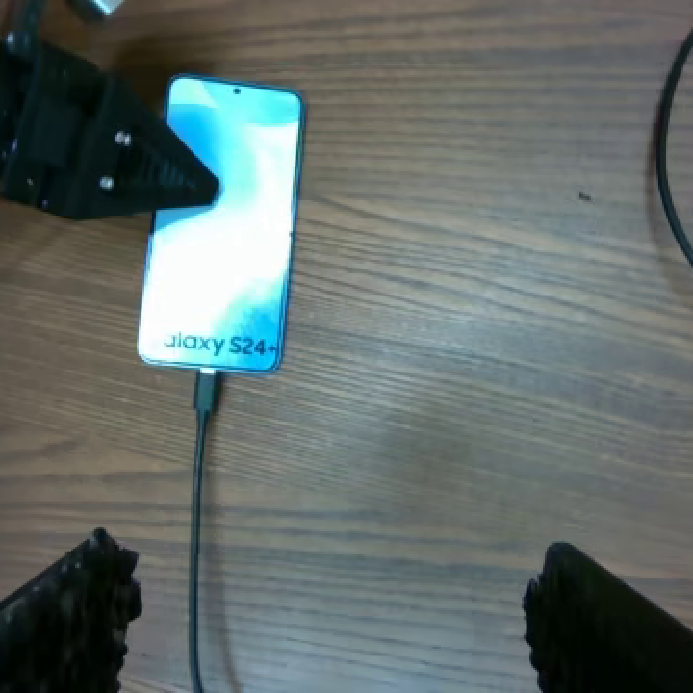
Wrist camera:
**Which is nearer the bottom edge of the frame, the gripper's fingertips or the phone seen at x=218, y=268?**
the gripper's fingertips

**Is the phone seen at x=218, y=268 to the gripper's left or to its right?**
left

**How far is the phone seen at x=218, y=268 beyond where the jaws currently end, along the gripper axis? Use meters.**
0.261 m

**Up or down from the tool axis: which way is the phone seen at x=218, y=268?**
down

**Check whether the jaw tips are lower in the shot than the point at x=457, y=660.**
no

